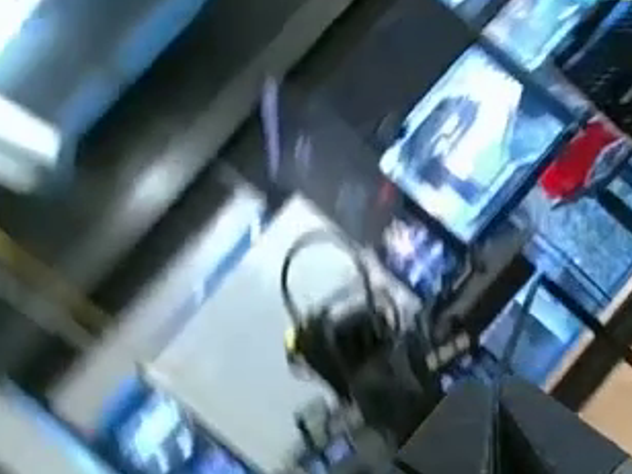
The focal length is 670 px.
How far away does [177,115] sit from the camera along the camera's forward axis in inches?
132.46

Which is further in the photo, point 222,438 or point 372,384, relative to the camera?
point 222,438

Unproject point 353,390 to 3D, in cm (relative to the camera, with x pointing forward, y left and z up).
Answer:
(58.8, -3.5, -13.7)

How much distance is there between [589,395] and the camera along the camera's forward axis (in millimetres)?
714

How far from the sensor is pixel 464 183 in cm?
316.9

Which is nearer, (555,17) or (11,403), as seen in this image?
(555,17)

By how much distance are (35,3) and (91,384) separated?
1826 millimetres

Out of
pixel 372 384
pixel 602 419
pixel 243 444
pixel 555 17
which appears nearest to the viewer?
pixel 372 384

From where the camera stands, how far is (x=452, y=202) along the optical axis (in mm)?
3188

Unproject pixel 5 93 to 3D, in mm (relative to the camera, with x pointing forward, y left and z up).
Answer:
(3221, 1333, 617)

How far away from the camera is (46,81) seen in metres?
3.218

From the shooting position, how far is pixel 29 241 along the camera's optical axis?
349.6 cm

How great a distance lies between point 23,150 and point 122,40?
64.6cm

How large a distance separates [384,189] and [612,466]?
3.158 m

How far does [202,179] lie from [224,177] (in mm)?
113

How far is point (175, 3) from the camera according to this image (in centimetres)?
320.2

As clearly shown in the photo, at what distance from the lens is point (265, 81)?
10.780 feet

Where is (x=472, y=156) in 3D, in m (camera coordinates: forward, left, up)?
(3.152, -0.755, 0.382)

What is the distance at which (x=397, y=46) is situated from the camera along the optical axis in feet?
10.573

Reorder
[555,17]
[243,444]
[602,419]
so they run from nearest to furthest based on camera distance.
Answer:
[602,419], [555,17], [243,444]

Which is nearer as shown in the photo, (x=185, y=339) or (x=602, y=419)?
(x=602, y=419)

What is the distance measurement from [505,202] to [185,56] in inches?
65.40

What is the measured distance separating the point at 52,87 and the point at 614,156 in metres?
2.430
